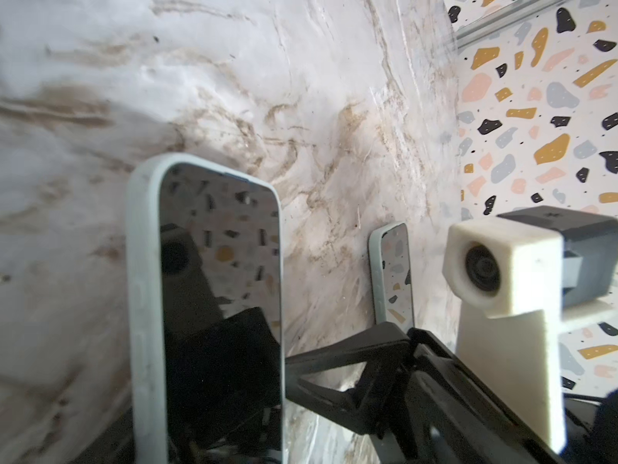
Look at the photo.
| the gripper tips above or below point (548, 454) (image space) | above |
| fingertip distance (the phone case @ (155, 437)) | 46 mm |
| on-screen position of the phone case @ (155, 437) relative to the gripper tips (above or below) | below |
